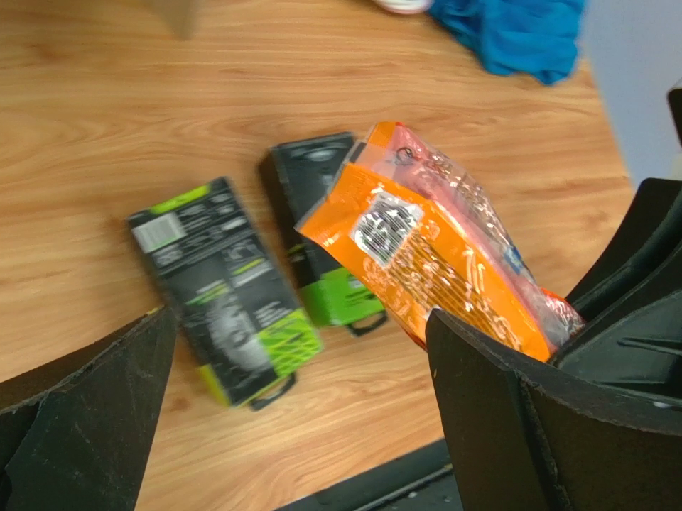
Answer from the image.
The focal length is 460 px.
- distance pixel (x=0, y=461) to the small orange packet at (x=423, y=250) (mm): 157
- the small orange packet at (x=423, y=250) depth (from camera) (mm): 190
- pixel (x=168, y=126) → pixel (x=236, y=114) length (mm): 75
